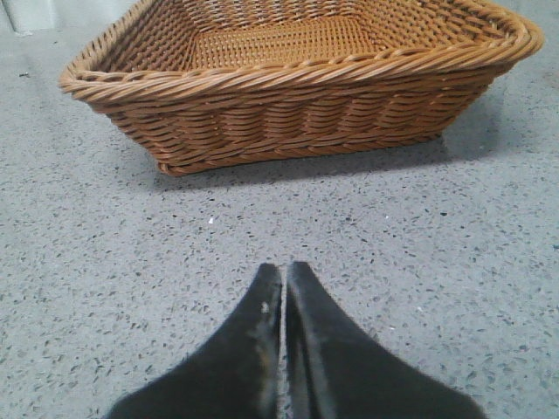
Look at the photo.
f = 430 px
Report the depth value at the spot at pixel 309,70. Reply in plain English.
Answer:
The depth at the spot at pixel 309,70 is 19.4 cm.
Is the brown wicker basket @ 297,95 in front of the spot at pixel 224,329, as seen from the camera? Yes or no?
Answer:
no
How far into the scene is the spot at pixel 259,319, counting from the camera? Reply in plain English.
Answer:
In camera coordinates, the spot at pixel 259,319 has a depth of 8.0 cm.
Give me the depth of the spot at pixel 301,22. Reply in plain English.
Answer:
The camera is separated from the spot at pixel 301,22 by 47.2 cm.
